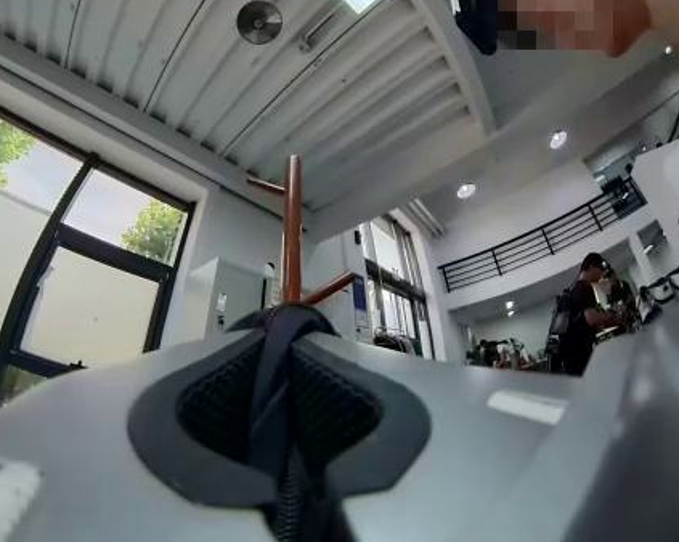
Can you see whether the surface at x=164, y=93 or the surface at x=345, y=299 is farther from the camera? The surface at x=345, y=299.
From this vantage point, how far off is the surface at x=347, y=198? Roughly 2.49 meters.
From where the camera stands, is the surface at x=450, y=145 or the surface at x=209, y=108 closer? The surface at x=209, y=108.
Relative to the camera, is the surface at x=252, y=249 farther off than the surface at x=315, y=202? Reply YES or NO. NO.
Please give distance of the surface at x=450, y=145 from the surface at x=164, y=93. Roughly 2.31 meters.
